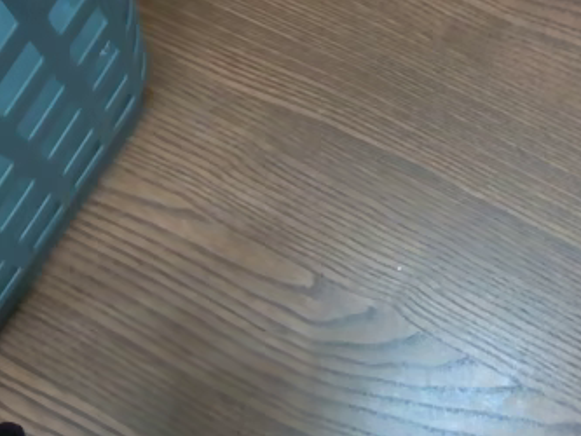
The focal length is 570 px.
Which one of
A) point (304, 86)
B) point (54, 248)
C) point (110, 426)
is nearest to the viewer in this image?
point (110, 426)

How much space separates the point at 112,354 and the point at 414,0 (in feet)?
0.95

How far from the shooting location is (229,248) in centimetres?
33.2

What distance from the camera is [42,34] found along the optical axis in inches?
8.62

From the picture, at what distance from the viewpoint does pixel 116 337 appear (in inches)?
12.53

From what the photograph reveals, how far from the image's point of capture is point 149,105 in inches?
14.04

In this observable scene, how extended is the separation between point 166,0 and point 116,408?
0.829ft

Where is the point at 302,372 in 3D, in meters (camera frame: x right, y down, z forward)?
(0.007, 0.086, 0.313)

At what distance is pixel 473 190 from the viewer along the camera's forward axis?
34.2cm

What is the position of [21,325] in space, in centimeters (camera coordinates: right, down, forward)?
(-14.9, 6.0, 32.0)

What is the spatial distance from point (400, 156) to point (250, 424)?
0.18m

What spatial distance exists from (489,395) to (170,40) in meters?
0.29

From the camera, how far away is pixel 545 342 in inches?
12.45

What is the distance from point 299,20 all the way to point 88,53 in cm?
16.0

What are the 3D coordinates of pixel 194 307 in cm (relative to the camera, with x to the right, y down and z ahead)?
(-5.4, 5.1, 32.3)

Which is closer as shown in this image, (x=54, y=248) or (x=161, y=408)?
(x=161, y=408)

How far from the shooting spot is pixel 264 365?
31.4cm

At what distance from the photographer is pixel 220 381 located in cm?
31.2

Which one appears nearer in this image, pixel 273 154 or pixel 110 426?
pixel 110 426

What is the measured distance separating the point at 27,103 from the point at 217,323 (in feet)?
0.50

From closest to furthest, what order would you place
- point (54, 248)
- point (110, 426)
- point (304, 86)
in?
point (110, 426) → point (54, 248) → point (304, 86)

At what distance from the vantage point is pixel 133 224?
0.34 meters
